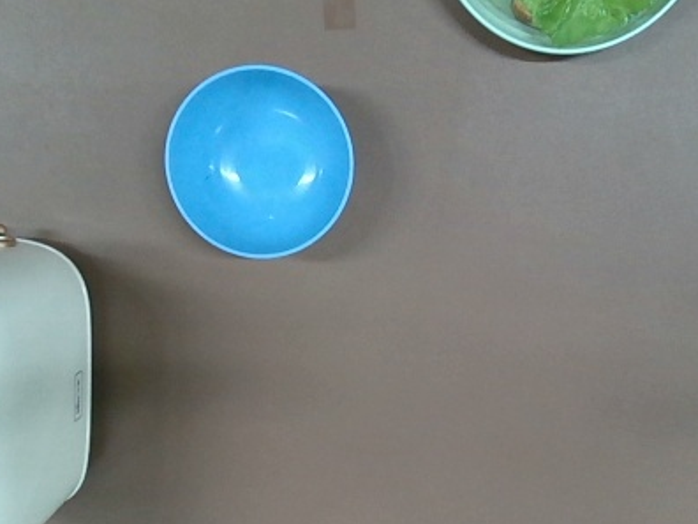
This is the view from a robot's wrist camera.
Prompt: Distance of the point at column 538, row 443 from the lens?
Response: approx. 57.2 cm

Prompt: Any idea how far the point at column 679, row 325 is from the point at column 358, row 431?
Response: approx. 27.9 cm

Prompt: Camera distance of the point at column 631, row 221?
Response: approx. 54.2 cm

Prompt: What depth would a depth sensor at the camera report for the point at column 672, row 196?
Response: approx. 53.8 cm

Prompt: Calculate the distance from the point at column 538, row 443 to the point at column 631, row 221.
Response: approx. 19.9 cm

